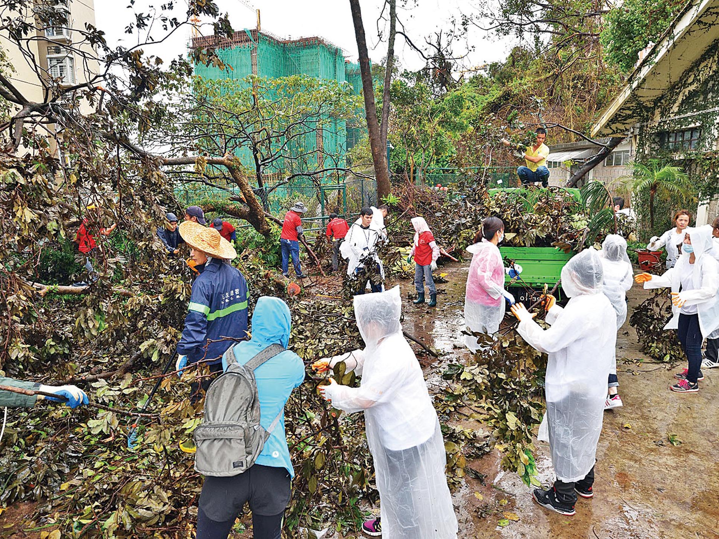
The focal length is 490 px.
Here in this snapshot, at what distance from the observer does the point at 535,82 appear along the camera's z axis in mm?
19255

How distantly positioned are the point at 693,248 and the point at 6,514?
6449 mm

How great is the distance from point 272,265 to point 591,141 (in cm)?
664

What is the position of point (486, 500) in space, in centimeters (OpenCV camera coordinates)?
(90, 164, 349)

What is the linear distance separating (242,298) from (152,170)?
1.78 meters

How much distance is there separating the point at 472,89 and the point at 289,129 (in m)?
14.2

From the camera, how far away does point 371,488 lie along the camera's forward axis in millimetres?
3429

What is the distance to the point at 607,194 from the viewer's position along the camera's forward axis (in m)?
6.82

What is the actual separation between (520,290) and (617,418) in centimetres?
225

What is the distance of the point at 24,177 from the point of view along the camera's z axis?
11.7ft

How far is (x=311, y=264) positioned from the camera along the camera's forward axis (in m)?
10.9

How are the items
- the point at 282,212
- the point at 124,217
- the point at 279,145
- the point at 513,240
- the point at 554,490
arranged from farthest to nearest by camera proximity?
the point at 279,145, the point at 282,212, the point at 513,240, the point at 124,217, the point at 554,490

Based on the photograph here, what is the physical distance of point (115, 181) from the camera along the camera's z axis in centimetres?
429

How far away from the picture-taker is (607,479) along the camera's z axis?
12.2 feet

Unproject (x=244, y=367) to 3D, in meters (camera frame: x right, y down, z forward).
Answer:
(-0.53, 0.45, 2.26)

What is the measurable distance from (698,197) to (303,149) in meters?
9.72

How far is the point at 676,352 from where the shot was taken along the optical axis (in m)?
5.93

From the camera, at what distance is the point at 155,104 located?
5.51 metres

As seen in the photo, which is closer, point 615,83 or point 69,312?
point 69,312

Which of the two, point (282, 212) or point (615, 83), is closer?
point (282, 212)

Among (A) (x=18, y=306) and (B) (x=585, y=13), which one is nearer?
(A) (x=18, y=306)

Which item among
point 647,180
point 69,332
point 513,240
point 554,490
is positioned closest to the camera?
point 554,490

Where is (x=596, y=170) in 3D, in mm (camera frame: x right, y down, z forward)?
(7262, -3023, 15049)
